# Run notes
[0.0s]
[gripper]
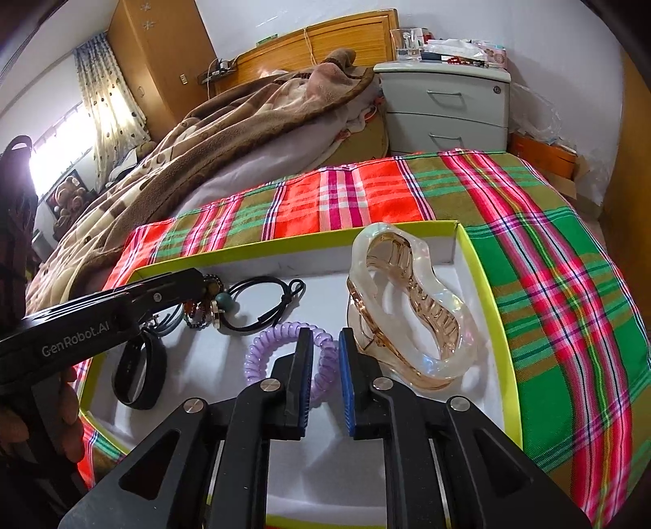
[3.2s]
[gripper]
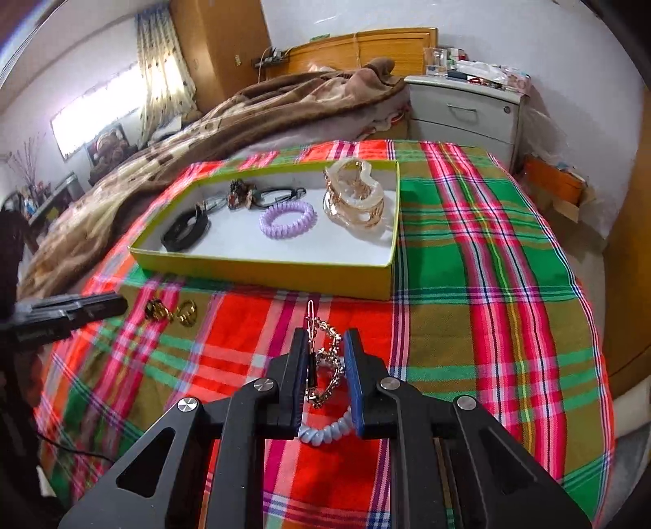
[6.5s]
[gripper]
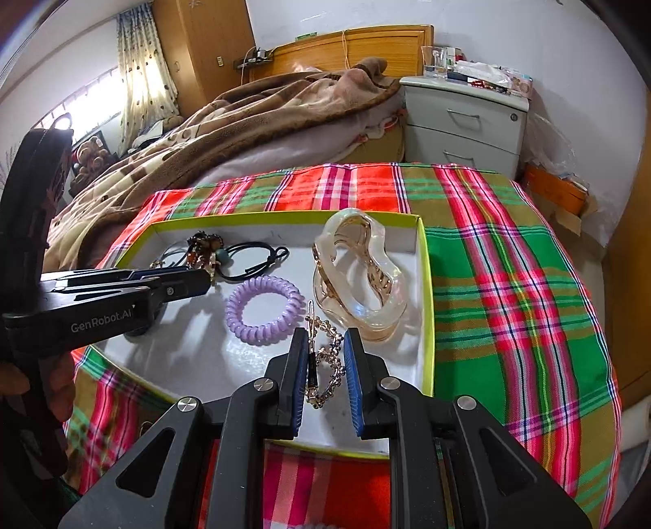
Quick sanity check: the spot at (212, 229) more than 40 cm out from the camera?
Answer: no
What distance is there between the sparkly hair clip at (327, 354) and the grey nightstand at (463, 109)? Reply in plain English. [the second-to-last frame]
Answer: Straight-line distance, the sparkly hair clip at (327, 354) to the grey nightstand at (463, 109): 83.0 cm.
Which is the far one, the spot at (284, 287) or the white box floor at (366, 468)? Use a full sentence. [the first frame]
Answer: Measured from the camera, the farther of the spot at (284, 287) and the white box floor at (366, 468) is the spot at (284, 287).
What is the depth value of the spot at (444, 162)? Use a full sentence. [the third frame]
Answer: The range from the camera to the spot at (444, 162) is 68.2 cm.
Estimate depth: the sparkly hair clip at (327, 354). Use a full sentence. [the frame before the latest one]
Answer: Along the camera's viewing axis, the sparkly hair clip at (327, 354) is 12.8 cm out.
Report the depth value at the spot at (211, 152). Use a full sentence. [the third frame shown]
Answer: The camera is separated from the spot at (211, 152) by 46.9 cm.
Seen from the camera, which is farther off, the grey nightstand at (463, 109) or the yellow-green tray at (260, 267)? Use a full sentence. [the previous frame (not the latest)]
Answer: Given the grey nightstand at (463, 109) and the yellow-green tray at (260, 267), the farther one from the lens is the grey nightstand.
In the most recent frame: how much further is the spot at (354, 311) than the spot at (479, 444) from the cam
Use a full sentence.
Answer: The camera's distance to the spot at (354, 311) is greater than its distance to the spot at (479, 444) by 7.6 cm.
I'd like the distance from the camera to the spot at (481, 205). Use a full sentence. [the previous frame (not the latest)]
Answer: Along the camera's viewing axis, the spot at (481, 205) is 21.0 cm out.
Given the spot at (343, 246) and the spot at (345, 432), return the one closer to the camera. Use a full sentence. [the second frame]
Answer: The nearer to the camera, of the spot at (343, 246) and the spot at (345, 432), is the spot at (345, 432).
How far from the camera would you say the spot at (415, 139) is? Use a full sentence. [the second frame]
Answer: From the lens, the spot at (415, 139) is about 78.0 cm away.
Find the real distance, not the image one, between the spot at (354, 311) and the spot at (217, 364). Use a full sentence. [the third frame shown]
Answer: Between the spot at (354, 311) and the spot at (217, 364), the distance is 9.6 cm.
